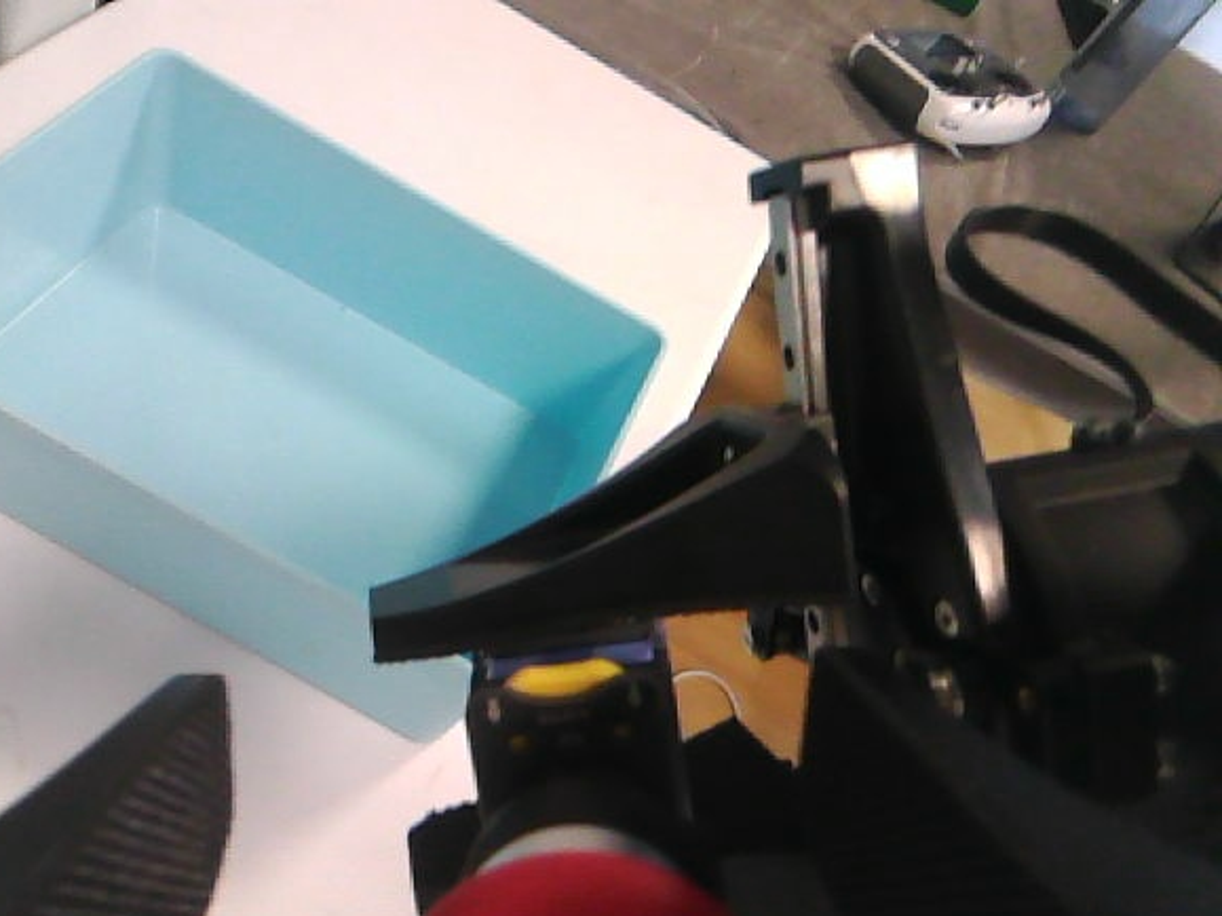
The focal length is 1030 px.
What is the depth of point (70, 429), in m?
0.52
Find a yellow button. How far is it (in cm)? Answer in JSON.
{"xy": [573, 676], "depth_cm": 16.8}
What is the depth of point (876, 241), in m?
0.17
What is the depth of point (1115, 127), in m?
1.14
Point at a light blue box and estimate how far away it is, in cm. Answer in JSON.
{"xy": [193, 342], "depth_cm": 57.7}
